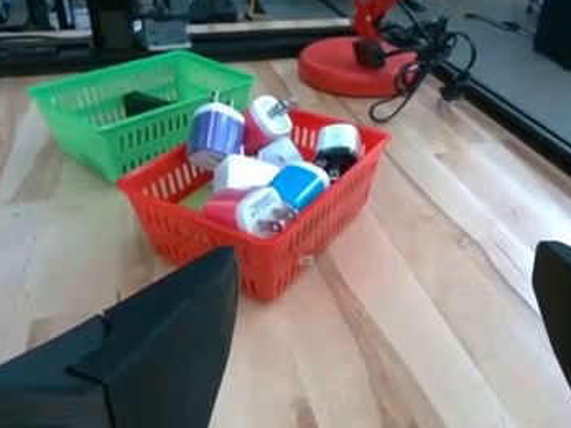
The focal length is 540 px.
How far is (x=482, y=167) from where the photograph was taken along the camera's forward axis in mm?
449

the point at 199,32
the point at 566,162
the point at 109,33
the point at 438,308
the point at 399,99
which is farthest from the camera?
the point at 199,32

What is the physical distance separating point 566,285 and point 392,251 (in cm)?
26.8

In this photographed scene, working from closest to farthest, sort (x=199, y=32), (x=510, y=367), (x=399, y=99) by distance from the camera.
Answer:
1. (x=510, y=367)
2. (x=399, y=99)
3. (x=199, y=32)

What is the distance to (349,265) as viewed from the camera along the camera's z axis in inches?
13.57

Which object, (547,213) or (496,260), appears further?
(547,213)

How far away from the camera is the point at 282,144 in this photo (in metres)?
0.369

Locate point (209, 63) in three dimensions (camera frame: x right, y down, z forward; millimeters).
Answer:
(-69, -140, 503)

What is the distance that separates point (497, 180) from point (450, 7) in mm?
4395

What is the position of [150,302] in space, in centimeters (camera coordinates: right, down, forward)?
(-2.0, 1.3, 8.3)

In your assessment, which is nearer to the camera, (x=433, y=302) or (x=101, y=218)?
(x=433, y=302)

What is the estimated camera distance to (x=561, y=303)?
91 millimetres

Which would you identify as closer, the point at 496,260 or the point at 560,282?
the point at 560,282

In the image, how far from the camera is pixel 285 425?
0.834ft

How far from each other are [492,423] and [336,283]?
12.1cm

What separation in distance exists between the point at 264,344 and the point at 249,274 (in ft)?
0.127

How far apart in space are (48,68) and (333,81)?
0.327m

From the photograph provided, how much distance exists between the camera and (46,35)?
69.9cm

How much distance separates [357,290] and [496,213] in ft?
0.459

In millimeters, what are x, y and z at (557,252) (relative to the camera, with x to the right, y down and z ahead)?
(50, 7, 94)

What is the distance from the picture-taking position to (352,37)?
2.357 ft

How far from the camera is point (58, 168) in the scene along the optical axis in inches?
17.91

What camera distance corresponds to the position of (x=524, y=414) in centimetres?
25.1
